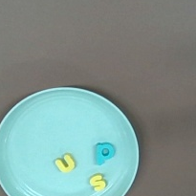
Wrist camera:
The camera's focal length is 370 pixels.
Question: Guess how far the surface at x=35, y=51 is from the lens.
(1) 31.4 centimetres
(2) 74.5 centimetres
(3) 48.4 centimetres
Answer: (3)

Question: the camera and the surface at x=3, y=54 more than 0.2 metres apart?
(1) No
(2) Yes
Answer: (2)

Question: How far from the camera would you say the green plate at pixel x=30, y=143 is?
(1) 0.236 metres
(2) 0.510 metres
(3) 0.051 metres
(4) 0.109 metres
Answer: (2)

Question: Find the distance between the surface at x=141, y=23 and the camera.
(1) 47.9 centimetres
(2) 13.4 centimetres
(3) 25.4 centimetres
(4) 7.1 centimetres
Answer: (1)

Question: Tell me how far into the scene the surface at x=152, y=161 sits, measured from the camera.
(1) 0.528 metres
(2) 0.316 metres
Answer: (1)

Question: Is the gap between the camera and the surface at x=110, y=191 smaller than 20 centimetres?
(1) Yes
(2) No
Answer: (2)

